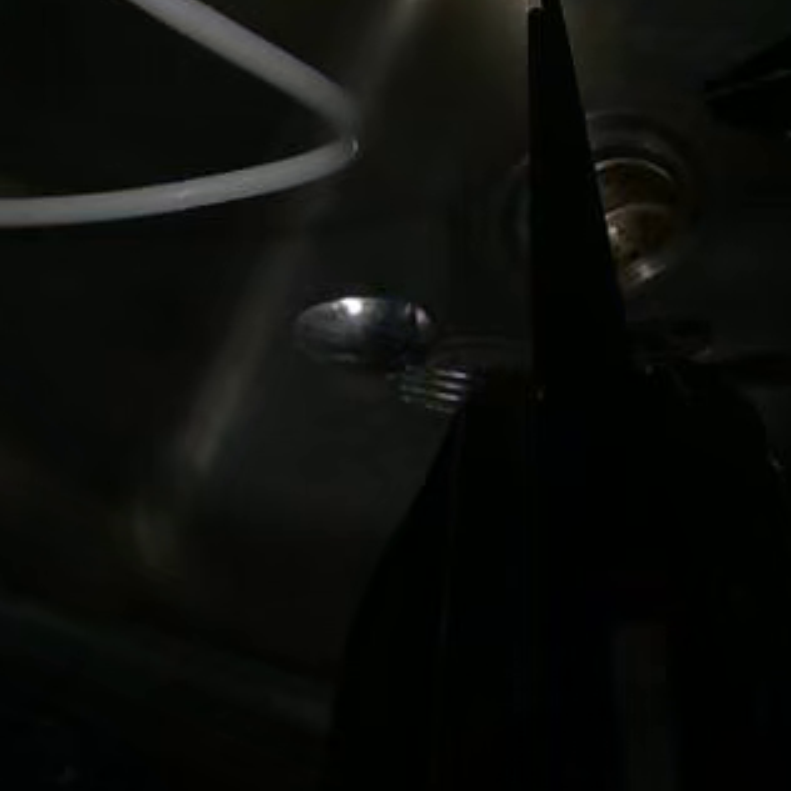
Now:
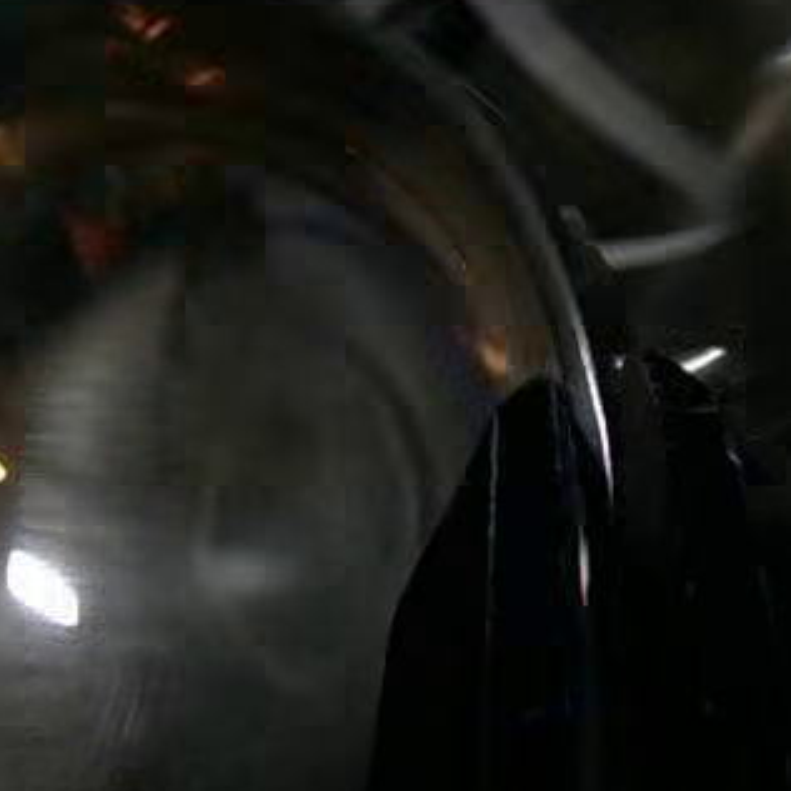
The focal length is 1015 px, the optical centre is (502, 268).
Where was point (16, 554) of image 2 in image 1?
out of view
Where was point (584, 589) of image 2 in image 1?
on the gripper
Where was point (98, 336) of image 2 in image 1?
out of view
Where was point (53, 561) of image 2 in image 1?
out of view
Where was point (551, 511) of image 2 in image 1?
on the gripper
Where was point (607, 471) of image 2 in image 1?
on the gripper
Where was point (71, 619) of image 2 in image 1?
out of view
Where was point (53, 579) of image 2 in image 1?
out of view
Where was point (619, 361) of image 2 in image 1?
on the gripper
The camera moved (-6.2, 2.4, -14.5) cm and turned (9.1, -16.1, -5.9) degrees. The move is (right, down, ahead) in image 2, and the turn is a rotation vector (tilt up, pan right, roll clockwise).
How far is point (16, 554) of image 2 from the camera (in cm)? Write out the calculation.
Same point in image 1: out of view, so can't triangulate
Depth ≈ 17.2 cm
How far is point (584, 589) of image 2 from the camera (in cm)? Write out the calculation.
Same point in image 1: it moves with the camera, so can't triangulate
Depth ≈ 8.0 cm
